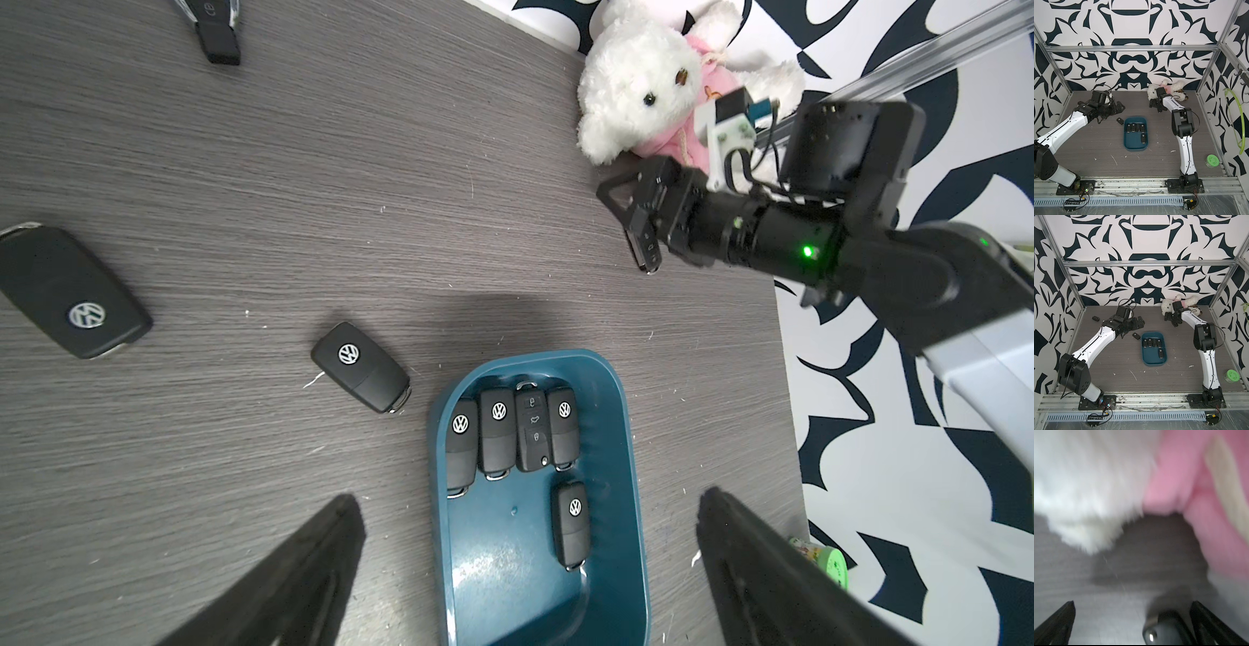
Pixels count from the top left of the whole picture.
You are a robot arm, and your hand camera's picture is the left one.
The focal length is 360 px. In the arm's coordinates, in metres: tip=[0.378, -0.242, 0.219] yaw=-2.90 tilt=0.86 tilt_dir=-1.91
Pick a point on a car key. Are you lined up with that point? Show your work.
Car key: at (647, 255)
Spot straight below the gripper: (372, 441)
Gap right in the picture ≈ 0.220 m
Gap up in the picture ≈ 0.153 m
Picture right, in the arm's axes = (cos(yaw), sin(yaw)) = (cos(-2.90), sin(-2.90)) = (-0.971, -0.239)
Picture up, in the arm's axes = (-sin(yaw), cos(yaw)) = (0.239, -0.971)
Move = gap right · picture right + gap up · picture up = 0.220 · (-0.971, -0.239) + 0.153 · (0.239, -0.971) = (-0.177, -0.201) m
Goal = tip + move = (0.378, -0.242) + (-0.177, -0.201) = (0.201, -0.443) m
Length of the move = √((-0.177)² + (-0.201)²) = 0.268 m
Lined up (within 0.02 m)? 0.268 ≥ 0.02, so no
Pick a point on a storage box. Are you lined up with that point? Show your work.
Storage box: at (504, 564)
Spot straight below the gripper: (372, 441)
Gap right in the picture ≈ 0.109 m
Gap up in the picture ≈ -0.097 m
Picture right, in the arm's axes = (cos(yaw), sin(yaw)) = (cos(-2.90), sin(-2.90)) = (-0.971, -0.239)
Picture up, in the arm's axes = (-sin(yaw), cos(yaw)) = (0.239, -0.971)
Move = gap right · picture right + gap up · picture up = 0.109 · (-0.971, -0.239) + (-0.097) · (0.239, -0.971) = (-0.129, 0.068) m
Goal = tip + move = (0.378, -0.242) + (-0.129, 0.068) = (0.249, -0.174) m
Length of the move = √((-0.129)² + 0.068²) = 0.146 m
Lined up (within 0.02 m)? 0.146 ≥ 0.02, so no
